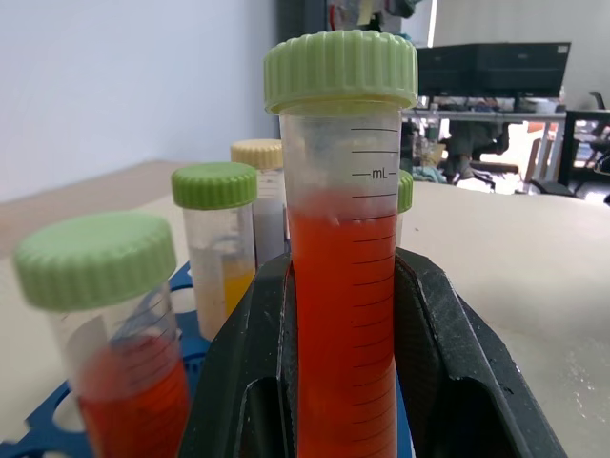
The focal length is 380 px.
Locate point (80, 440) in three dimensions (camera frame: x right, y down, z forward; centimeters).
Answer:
(-7.2, 6.8, 12.0)

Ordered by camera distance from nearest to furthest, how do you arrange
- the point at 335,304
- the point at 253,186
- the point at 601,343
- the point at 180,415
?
the point at 335,304 → the point at 180,415 → the point at 253,186 → the point at 601,343

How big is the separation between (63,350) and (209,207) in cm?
6.8

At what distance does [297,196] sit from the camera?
0.084 meters

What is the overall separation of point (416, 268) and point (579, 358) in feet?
0.657

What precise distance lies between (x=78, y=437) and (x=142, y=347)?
0.186 feet

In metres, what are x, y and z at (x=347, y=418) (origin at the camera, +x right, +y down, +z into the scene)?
(0.010, 0.045, 0.088)

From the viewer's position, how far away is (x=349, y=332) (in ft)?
0.271

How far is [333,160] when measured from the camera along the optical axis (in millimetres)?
78

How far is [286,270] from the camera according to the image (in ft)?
0.281

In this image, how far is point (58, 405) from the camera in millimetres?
135

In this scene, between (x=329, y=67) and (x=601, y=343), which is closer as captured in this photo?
(x=329, y=67)

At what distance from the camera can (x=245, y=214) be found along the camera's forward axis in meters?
0.154

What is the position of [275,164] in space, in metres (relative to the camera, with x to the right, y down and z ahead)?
(-0.016, -0.035, 0.207)

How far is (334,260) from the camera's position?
0.081 metres

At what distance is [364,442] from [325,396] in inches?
0.61

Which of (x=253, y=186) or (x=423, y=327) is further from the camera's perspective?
(x=253, y=186)

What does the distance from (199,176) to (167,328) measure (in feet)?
0.207

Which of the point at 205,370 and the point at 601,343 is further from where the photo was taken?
the point at 601,343

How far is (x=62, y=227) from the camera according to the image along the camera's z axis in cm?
9.4

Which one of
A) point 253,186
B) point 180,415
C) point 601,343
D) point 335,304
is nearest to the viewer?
point 335,304

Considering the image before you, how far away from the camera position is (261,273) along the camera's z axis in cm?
8.5

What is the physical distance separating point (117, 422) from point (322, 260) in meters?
0.070
